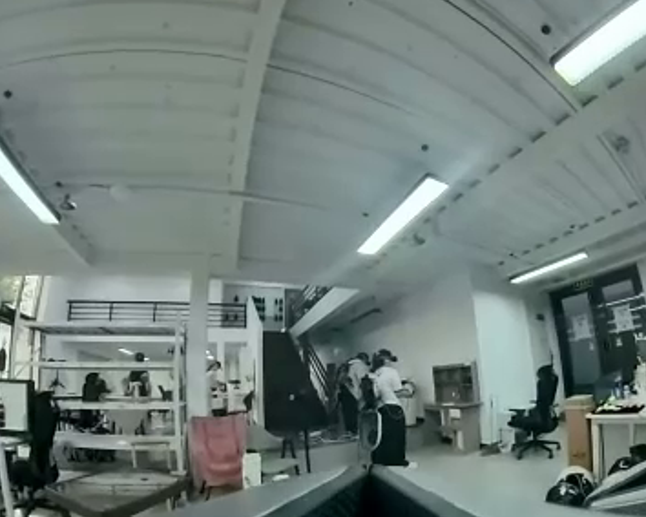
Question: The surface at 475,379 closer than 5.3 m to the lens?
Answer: yep

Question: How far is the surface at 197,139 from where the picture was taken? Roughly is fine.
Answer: 2.1 m

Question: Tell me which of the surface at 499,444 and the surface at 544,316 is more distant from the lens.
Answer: the surface at 544,316

